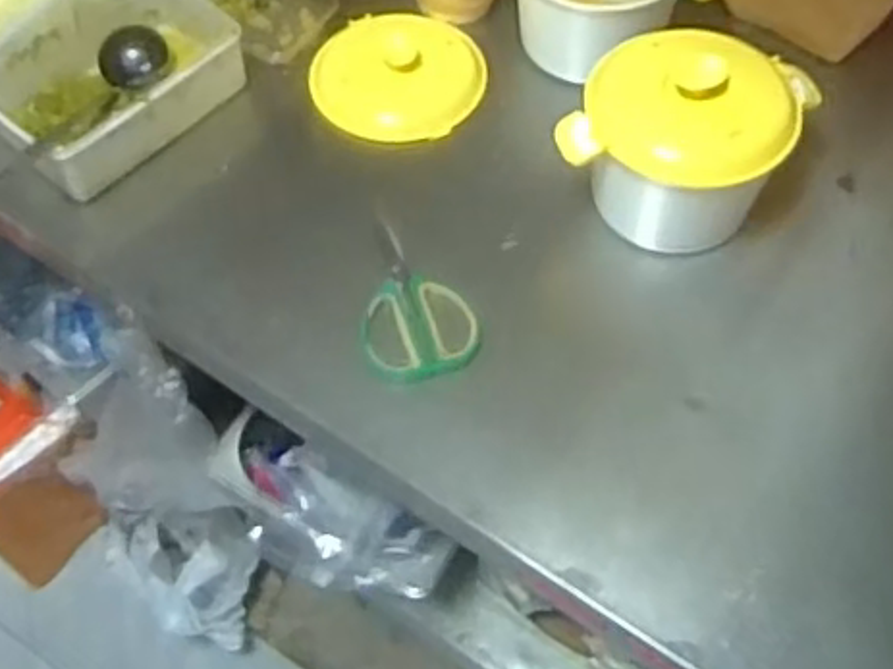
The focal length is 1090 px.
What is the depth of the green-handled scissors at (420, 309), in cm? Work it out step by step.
Edges: (387, 222), (387, 377)
True size across the view ≈ 13.7 cm
Size in the image = 377 - 222 = 155 px
Distance = focal length · true size / size in the image = 1090 · 13.7 / 155 = 96.3 cm
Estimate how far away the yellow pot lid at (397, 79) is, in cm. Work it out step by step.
Edges: (308, 79), (488, 79)
True size across the view ≈ 18.5 cm
Size in the image = 488 - 308 = 180 px
Distance = focal length · true size / size in the image = 1090 · 18.5 / 180 = 112.0 cm
